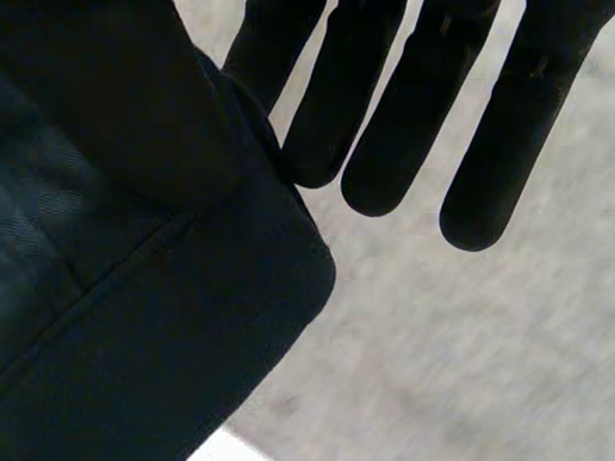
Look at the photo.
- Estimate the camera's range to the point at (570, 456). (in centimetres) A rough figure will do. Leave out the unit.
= 59
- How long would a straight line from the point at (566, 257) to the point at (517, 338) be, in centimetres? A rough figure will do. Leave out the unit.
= 10
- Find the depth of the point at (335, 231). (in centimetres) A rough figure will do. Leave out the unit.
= 65
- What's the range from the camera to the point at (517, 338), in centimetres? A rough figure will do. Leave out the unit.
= 60
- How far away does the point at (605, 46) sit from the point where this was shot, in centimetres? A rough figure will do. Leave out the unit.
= 57
